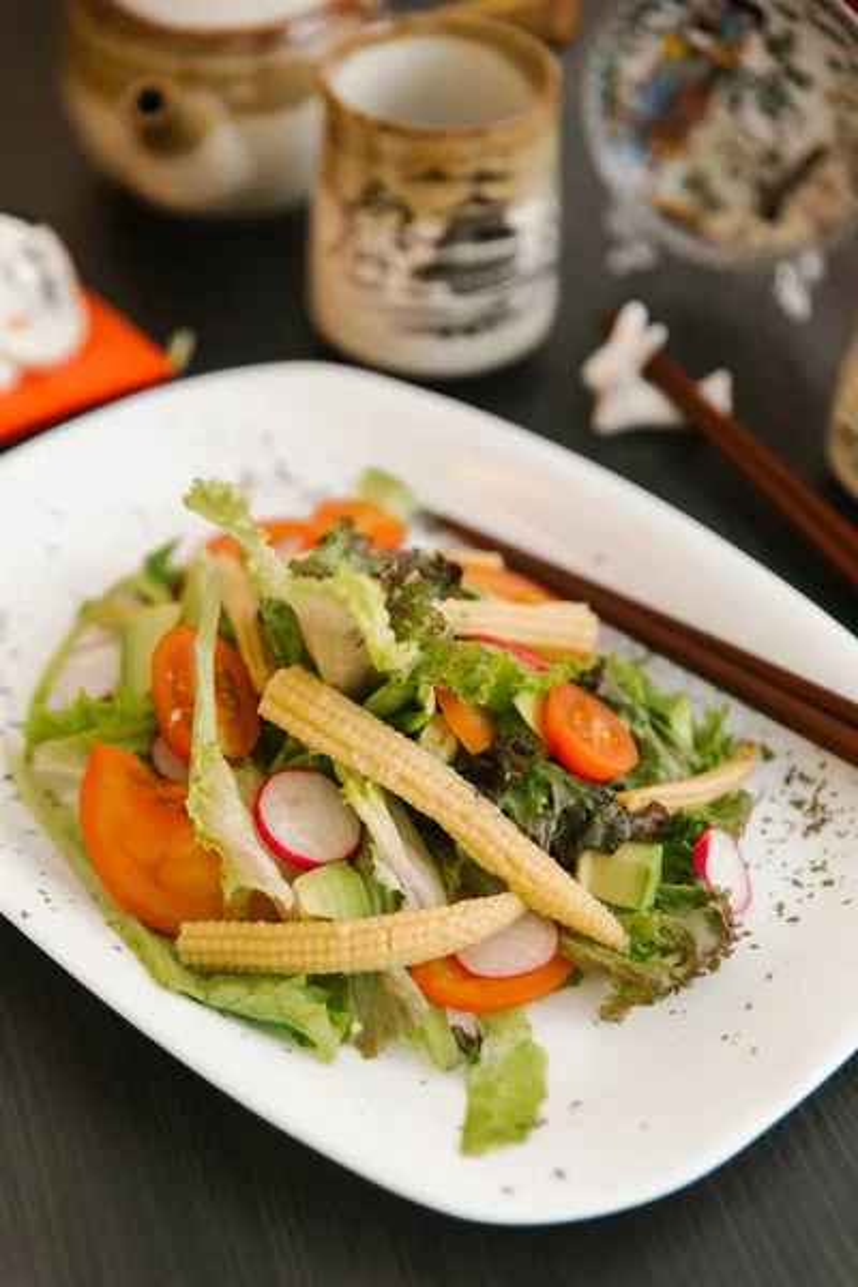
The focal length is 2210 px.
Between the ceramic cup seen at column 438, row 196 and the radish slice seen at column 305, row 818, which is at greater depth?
ceramic cup
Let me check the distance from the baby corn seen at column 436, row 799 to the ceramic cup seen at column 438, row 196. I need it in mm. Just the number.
191
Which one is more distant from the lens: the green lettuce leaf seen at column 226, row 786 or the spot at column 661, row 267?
spot at column 661, row 267
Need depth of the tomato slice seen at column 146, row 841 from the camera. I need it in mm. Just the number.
460
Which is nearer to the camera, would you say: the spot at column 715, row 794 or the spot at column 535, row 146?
spot at column 715, row 794
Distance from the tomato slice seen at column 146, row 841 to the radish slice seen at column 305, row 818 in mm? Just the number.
34
